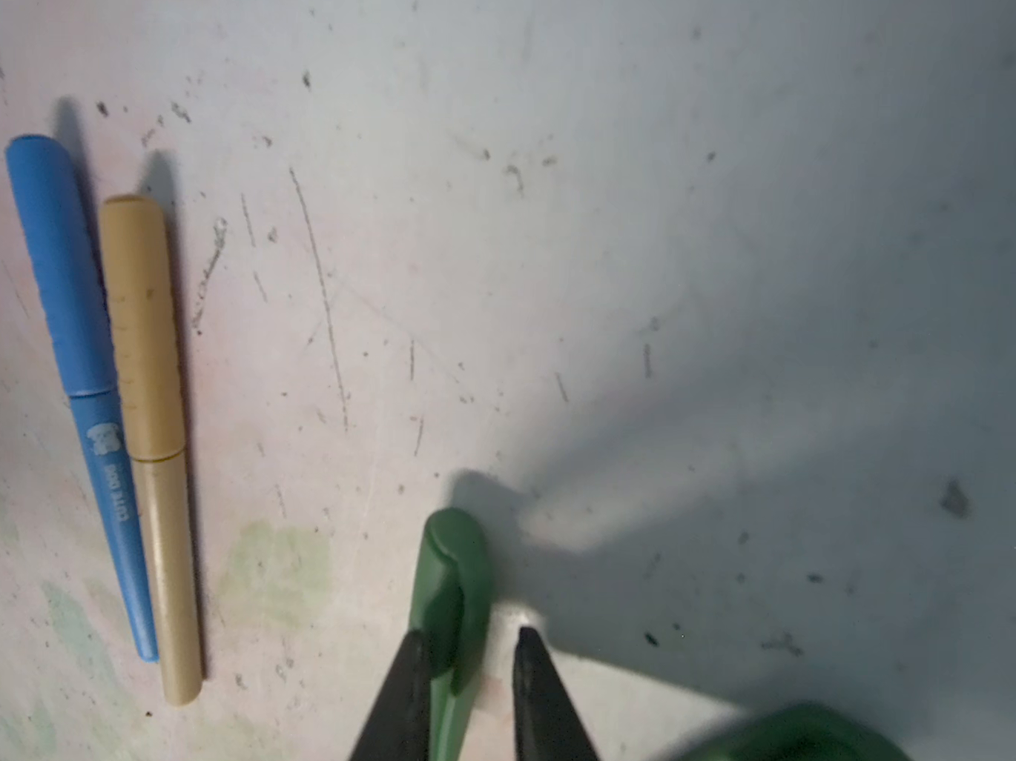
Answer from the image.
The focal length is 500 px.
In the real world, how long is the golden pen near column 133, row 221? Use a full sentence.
Lengthwise, the golden pen near column 133, row 221 comes in at around 13.8cm.
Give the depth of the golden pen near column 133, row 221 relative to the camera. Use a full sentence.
The golden pen near column 133, row 221 is at a depth of 10.9cm.
